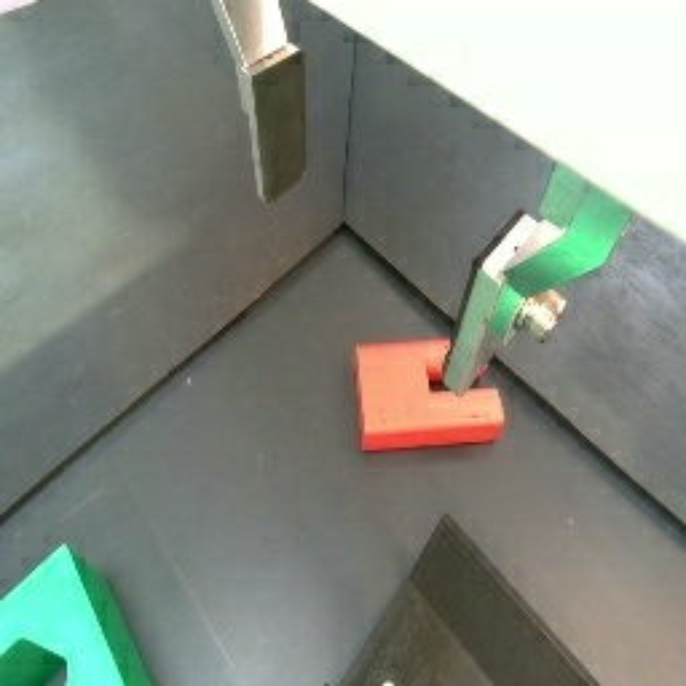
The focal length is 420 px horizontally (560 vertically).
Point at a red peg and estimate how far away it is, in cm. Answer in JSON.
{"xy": [430, 400], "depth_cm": 30.1}
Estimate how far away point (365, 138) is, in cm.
39.9
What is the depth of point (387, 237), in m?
0.385
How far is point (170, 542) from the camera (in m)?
0.277
